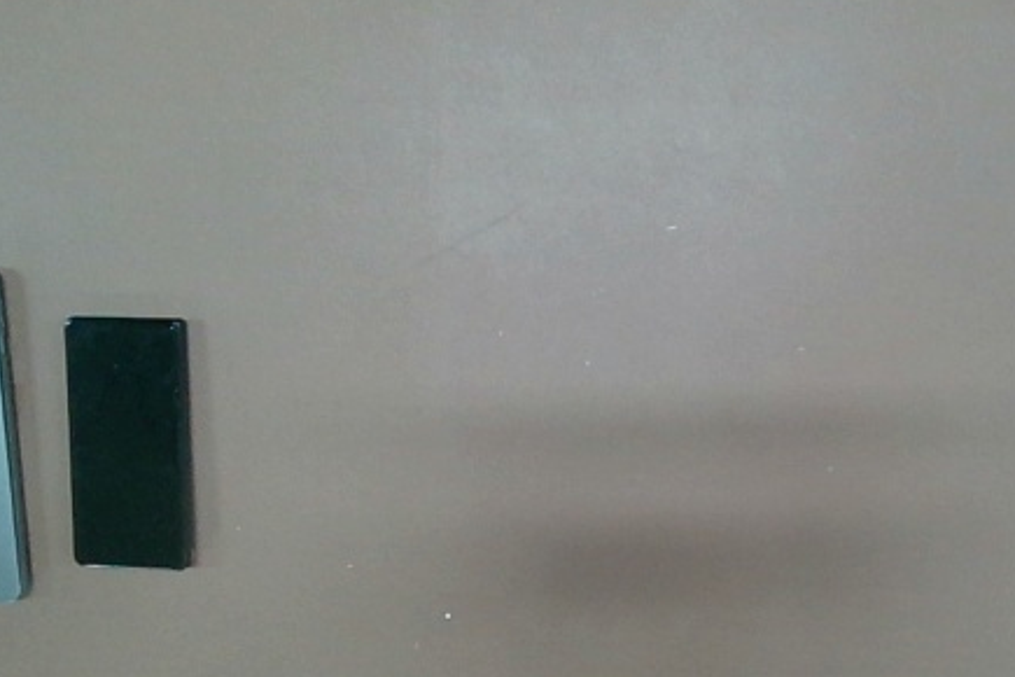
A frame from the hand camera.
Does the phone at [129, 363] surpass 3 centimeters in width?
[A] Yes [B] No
A
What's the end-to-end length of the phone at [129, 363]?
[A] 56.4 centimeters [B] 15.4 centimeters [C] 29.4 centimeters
B
